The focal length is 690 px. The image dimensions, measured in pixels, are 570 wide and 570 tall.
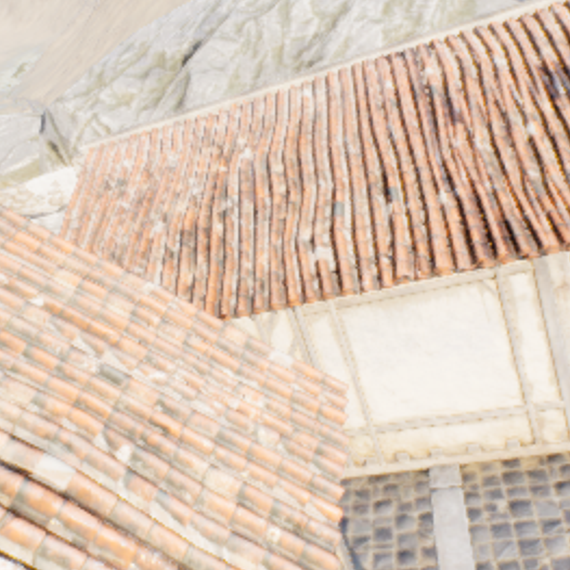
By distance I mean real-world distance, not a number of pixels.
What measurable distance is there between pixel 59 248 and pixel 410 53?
610cm

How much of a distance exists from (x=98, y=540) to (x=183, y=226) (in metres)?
5.39

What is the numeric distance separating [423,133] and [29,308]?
208 inches

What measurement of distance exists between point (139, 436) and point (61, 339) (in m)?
0.88

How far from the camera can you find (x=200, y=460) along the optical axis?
4.24 m

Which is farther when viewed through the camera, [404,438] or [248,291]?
[404,438]

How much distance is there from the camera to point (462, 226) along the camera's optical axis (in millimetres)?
7035

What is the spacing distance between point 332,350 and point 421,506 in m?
2.04

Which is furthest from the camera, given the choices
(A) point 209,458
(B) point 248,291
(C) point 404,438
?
(C) point 404,438

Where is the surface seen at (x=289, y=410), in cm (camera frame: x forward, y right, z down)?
(511, 0, 88)

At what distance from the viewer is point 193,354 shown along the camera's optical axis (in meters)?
5.12

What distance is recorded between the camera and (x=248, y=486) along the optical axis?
168 inches

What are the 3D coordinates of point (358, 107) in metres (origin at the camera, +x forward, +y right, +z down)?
(8.98, 0.92, -2.33)

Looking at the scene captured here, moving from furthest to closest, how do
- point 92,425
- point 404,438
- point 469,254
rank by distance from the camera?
point 404,438, point 469,254, point 92,425

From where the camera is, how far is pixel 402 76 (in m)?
9.08

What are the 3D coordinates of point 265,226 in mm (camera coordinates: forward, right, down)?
(8026, -257, -705)

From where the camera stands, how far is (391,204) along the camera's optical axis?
7506mm

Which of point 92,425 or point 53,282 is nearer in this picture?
point 92,425

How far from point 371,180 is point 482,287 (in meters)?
1.65

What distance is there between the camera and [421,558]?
790 cm

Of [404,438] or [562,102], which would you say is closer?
[562,102]

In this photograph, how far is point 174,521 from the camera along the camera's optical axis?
3.88m

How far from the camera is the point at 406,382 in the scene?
851cm
